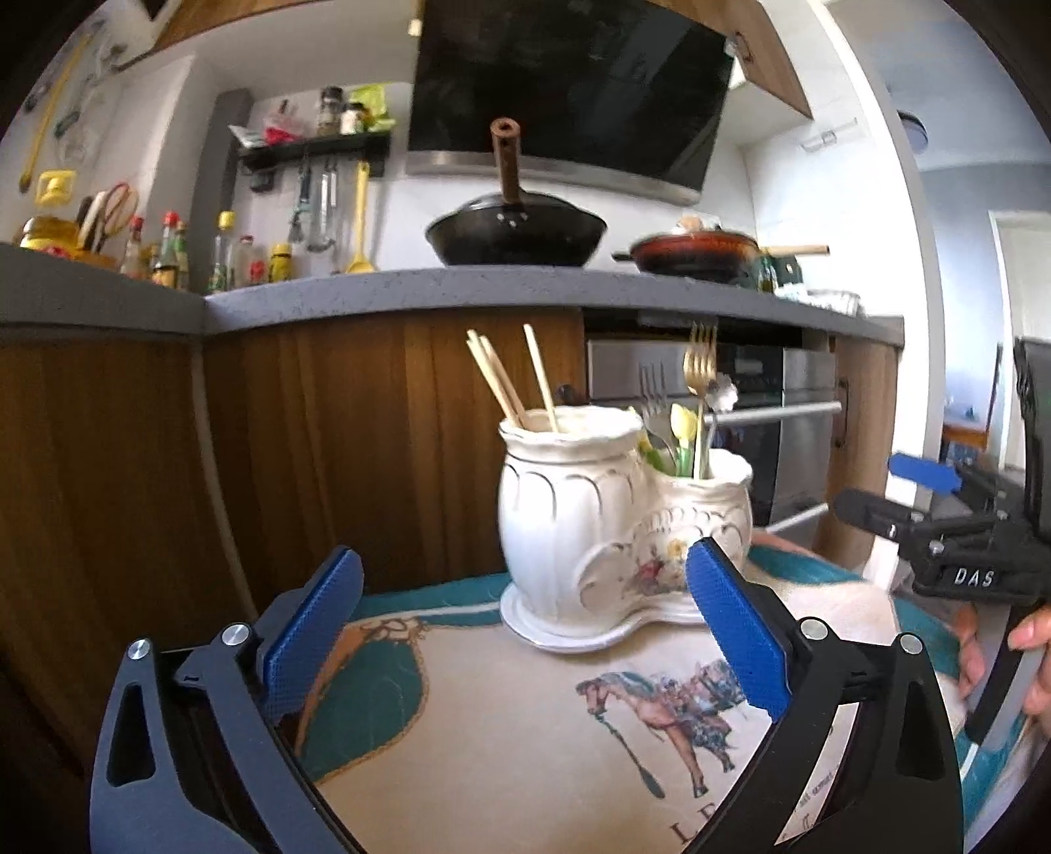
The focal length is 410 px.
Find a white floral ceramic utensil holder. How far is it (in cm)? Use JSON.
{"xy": [596, 532], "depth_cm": 20.5}
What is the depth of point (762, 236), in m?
1.178
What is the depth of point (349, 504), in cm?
43.1
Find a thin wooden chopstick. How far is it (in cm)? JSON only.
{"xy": [487, 348], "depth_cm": 23.3}
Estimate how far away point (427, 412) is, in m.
0.440
